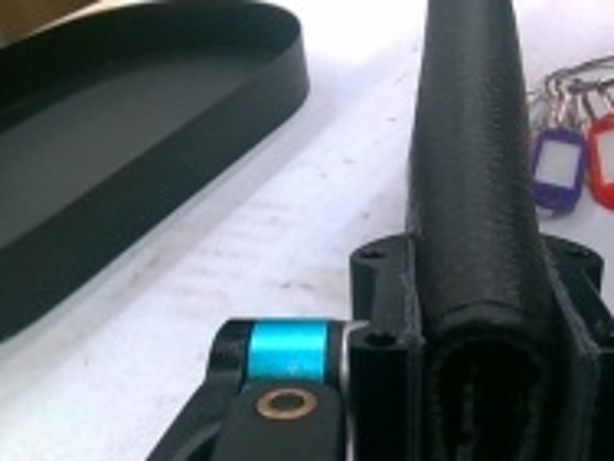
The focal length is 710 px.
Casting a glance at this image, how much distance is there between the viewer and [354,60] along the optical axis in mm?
407

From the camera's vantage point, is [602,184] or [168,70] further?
[168,70]

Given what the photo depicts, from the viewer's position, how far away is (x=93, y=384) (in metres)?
0.221

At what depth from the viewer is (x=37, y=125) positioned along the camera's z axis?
386mm

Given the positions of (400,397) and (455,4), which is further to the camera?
(455,4)

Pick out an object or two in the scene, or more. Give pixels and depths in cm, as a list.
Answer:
- pouch [471,142]: 10.5 cm

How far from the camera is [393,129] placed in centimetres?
33.0

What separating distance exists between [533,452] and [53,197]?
0.279 metres

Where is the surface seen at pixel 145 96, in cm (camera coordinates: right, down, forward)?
(-8.4, -7.1, 40.2)

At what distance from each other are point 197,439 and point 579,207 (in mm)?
218

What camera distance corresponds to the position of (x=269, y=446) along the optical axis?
0.064 meters

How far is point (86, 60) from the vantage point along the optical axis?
435 mm

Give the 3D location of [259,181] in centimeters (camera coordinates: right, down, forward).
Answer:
(-1.9, -2.0, 30.7)

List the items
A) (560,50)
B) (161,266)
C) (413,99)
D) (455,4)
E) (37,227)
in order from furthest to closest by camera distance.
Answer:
(560,50), (413,99), (161,266), (37,227), (455,4)

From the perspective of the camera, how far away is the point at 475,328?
0.071 metres

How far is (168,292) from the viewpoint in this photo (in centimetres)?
25.3

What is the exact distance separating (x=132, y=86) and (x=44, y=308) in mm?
195

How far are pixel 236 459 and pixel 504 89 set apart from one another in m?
0.090
